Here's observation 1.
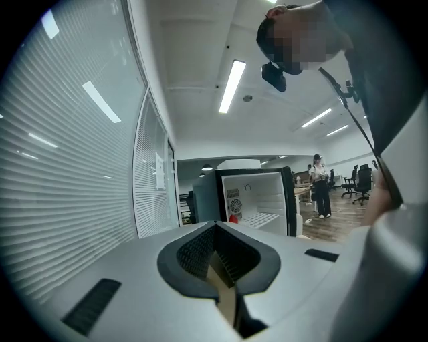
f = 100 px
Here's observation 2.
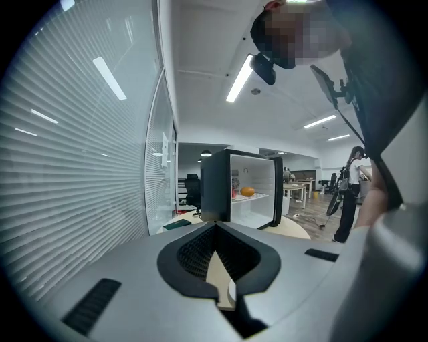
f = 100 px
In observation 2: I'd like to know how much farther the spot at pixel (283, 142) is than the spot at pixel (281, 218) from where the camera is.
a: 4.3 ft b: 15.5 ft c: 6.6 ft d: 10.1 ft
d
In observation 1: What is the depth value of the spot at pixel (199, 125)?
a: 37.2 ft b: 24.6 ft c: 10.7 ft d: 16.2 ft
c
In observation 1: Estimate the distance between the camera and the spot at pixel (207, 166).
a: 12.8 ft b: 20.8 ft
a
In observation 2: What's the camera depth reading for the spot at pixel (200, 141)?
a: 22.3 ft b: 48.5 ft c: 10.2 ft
c
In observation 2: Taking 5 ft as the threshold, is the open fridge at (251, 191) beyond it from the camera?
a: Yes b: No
b
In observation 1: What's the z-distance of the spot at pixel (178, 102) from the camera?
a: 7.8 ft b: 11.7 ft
a
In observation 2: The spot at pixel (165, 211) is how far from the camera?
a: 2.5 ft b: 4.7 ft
b
